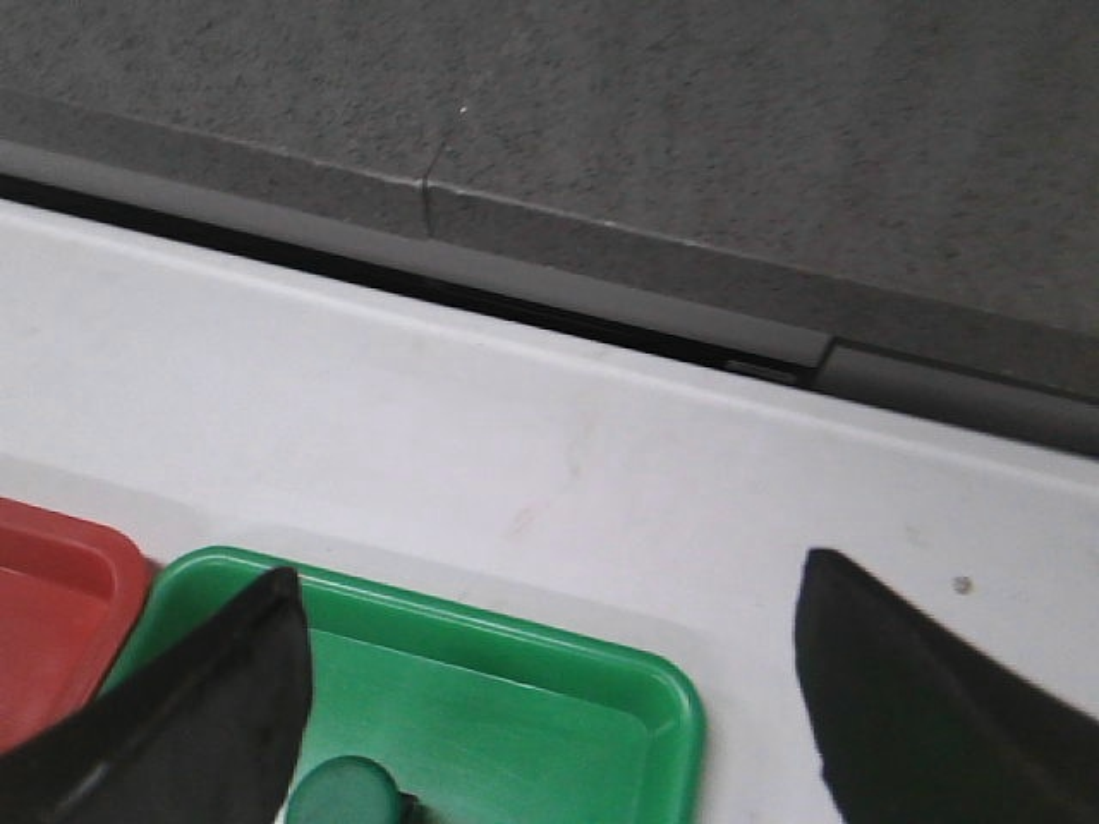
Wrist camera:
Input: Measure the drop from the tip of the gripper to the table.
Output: about 10.7 inches
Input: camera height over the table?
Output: about 15.2 inches
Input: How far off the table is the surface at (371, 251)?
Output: about 0.8 inches
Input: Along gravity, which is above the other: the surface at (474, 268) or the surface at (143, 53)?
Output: the surface at (143, 53)
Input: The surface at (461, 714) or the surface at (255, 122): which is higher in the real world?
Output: the surface at (255, 122)
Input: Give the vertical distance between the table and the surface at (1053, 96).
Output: about 3.9 inches
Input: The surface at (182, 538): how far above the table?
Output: about 0.0 inches
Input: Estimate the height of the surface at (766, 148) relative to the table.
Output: about 3.9 inches
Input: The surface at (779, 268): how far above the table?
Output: about 3.7 inches
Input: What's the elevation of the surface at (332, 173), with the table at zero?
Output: about 3.6 inches
